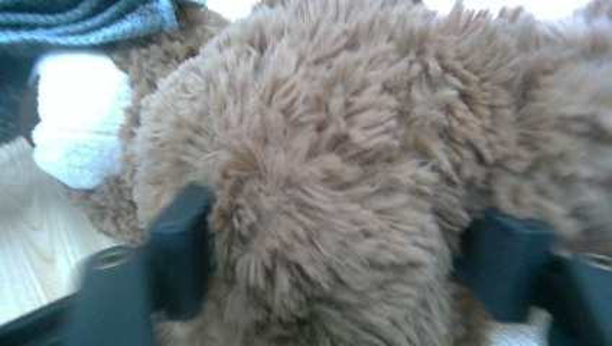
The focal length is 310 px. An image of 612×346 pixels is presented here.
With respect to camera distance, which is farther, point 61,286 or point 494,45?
point 61,286

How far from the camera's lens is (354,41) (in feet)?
0.270

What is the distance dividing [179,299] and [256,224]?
0.92 inches

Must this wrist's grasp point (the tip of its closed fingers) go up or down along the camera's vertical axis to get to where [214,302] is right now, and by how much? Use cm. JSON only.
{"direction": "down", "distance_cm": 2.5}

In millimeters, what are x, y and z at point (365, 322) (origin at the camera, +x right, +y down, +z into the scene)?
(13, 33, 69)

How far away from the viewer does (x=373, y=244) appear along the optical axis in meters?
0.069

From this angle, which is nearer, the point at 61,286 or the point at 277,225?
the point at 277,225

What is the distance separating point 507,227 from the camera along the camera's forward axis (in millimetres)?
67

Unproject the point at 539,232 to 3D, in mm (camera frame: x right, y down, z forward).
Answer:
(48, 12, 64)

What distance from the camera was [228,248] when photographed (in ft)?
0.239

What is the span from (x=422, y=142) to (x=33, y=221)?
302mm

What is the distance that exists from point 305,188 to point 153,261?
0.036 meters

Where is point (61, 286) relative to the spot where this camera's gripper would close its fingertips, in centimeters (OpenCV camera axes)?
(-16.7, 6.7, 8.9)

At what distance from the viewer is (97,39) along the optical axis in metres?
0.157

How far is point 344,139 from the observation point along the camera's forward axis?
75 millimetres

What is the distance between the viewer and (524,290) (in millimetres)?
68

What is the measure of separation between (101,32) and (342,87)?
0.145m

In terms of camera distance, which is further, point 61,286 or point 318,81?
point 61,286

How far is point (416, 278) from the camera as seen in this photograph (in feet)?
0.228

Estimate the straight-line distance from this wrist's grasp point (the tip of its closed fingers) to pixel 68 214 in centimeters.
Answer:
23.0

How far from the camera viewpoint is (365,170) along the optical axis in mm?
74

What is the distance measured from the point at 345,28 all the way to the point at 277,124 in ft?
0.107

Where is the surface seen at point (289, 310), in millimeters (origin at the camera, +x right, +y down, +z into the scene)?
(-4, 31, 69)

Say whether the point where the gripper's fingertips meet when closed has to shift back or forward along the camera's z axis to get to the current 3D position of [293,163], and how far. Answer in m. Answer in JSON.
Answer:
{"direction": "back", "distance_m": 0.038}

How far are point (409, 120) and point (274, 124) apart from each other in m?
0.032
